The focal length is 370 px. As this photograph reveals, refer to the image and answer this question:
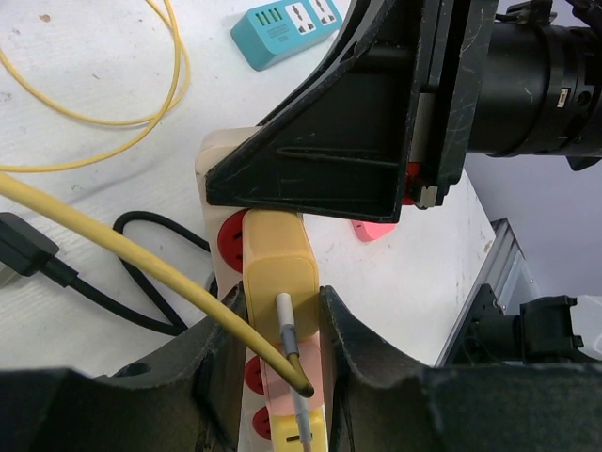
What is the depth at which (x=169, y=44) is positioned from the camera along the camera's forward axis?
320mm

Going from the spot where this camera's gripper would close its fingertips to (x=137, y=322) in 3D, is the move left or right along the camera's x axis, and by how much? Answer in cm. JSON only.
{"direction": "left", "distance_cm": 10.6}

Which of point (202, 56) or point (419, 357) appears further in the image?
point (419, 357)

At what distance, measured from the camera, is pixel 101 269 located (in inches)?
9.65

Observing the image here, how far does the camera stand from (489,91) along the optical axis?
141mm

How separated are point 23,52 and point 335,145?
0.792 feet

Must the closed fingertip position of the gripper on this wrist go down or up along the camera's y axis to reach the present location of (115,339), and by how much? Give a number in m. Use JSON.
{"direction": "down", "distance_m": 0.049}

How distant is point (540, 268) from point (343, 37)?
756 mm

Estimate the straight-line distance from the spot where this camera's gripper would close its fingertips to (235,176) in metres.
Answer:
0.050

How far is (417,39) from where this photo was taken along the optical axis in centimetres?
12.1

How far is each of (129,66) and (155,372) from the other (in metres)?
0.296

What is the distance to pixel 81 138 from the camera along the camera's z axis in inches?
10.07

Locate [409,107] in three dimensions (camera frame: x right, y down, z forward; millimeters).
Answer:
(36, -43, 129)

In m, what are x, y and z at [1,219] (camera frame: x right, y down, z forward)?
(-0.161, -0.005, 0.191)

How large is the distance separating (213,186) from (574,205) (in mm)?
726

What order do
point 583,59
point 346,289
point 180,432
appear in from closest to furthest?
point 180,432 < point 583,59 < point 346,289

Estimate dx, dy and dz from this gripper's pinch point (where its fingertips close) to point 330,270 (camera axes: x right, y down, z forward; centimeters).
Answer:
(3.3, 1.9, 23.8)

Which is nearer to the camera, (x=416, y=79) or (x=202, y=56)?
(x=416, y=79)

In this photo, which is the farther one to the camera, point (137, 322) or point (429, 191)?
point (137, 322)

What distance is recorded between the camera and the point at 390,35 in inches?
5.02

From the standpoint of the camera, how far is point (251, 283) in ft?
0.419

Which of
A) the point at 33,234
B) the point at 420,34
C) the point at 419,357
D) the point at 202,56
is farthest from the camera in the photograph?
the point at 419,357

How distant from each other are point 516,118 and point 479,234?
1.805 ft

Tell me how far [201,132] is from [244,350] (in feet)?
0.844

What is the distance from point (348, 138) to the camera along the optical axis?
5.64 inches

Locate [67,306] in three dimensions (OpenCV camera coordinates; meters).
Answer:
(-0.151, 0.049, 0.228)

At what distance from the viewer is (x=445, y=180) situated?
0.144 metres
